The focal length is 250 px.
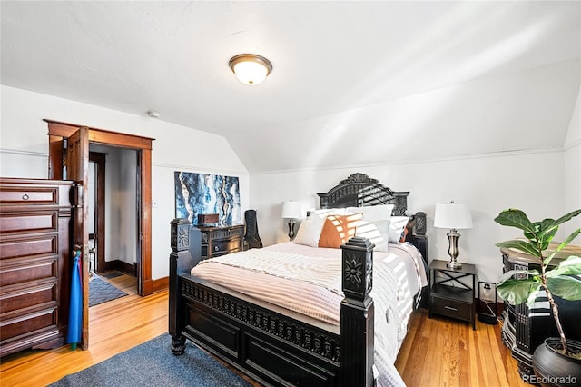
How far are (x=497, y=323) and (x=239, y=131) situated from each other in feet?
13.6

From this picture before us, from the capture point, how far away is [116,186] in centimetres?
458

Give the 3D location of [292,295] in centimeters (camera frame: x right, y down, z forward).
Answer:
(1, 61, 150)

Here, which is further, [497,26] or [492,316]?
[492,316]

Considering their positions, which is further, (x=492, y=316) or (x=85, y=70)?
(x=492, y=316)

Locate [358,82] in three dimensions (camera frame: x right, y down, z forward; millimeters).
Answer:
(640, -1053, 2383)

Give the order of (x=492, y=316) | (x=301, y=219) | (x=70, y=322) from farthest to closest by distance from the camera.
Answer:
1. (x=301, y=219)
2. (x=492, y=316)
3. (x=70, y=322)

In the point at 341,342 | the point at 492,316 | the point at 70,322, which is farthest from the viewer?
the point at 492,316

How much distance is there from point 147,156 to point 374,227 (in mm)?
3117

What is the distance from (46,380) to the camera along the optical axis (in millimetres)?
1831

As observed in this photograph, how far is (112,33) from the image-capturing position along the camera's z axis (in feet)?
5.59

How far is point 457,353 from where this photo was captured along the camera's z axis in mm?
2119

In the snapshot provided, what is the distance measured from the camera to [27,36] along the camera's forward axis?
5.73 feet

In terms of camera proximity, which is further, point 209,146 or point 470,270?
point 209,146

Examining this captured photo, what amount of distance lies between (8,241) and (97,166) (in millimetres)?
2983

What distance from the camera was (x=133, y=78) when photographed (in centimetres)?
235

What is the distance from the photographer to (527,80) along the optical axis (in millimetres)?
2213

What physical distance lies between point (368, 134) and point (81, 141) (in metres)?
3.08

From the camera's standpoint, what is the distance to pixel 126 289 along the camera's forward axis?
12.0 ft

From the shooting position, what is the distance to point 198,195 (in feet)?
13.7

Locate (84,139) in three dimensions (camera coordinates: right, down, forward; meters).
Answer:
(-1.79, -0.47, 2.19)

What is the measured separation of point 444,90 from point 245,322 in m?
2.78

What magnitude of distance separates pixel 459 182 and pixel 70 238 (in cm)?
414
